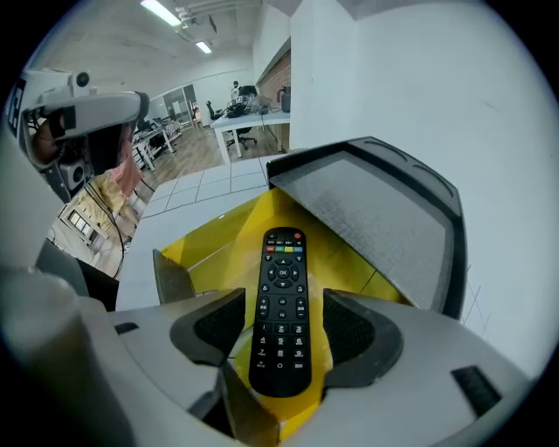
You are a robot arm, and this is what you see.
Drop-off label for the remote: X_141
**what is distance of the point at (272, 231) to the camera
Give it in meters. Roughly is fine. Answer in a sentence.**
The distance between the camera and the point at (272, 231) comes out to 0.15 m.

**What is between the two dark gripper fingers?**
A black remote control

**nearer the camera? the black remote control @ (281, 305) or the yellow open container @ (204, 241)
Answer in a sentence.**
The black remote control @ (281, 305) and the yellow open container @ (204, 241) differ in depth, and the closer of them is the black remote control.

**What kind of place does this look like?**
An office or lab workspace

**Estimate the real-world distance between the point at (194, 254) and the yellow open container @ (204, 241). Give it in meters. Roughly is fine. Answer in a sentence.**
The distance from the point at (194, 254) to the yellow open container @ (204, 241) is 0.02 m.

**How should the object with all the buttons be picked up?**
Grip it gently by its long sides and avoid pressing the buttons.

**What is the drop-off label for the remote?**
X_141

